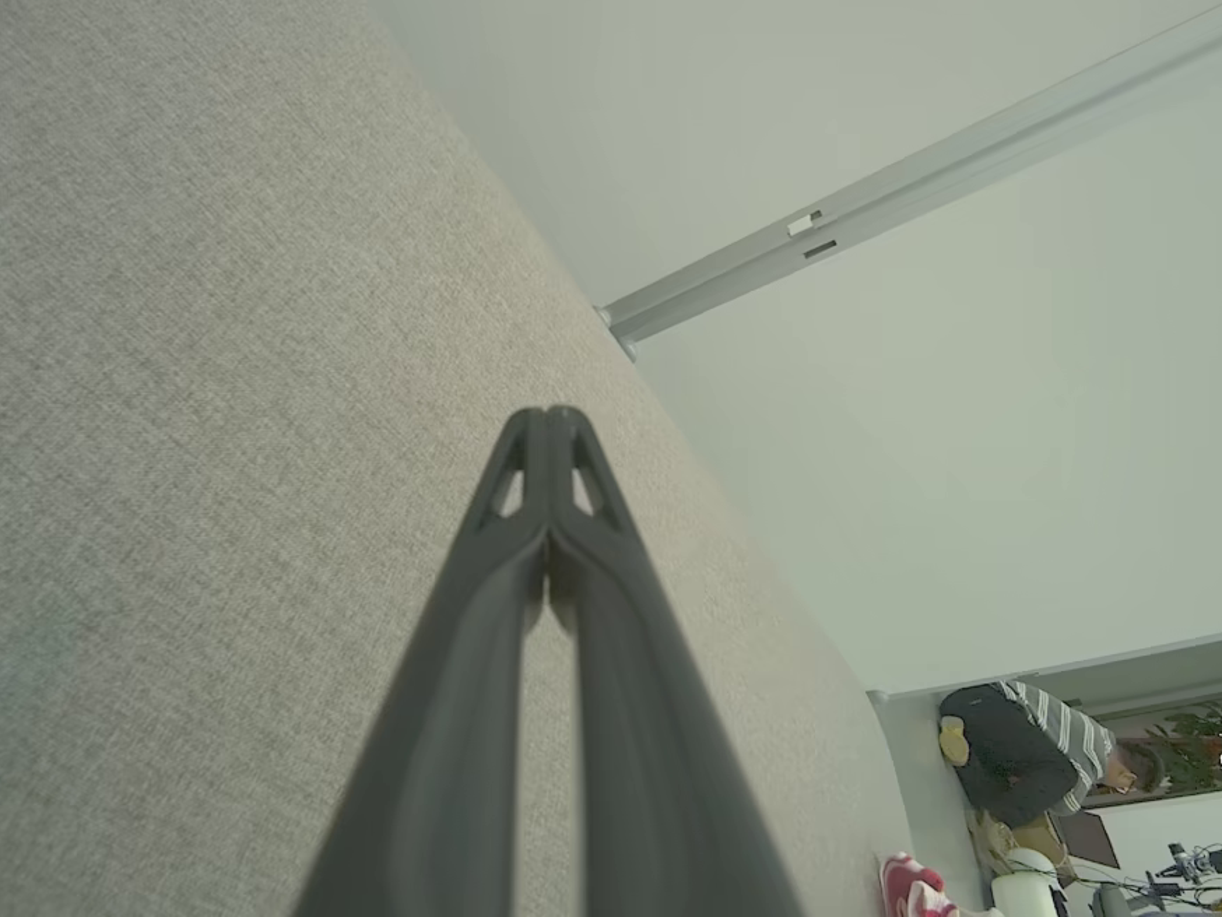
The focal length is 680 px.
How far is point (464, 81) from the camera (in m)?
0.648
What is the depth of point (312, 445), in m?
0.196
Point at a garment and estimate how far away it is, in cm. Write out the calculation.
Pixel: (1018, 775)
Opposite edges: (962, 786), (1035, 723)
Apparent span = √((1035 − 962)² + (786 − 723)²) = 96 px
True span ≈ 38.5 cm
Depth = focal length × true span ÷ apparent span = 680 × 38.5 ÷ 96 = 272.7 cm
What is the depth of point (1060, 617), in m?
1.040
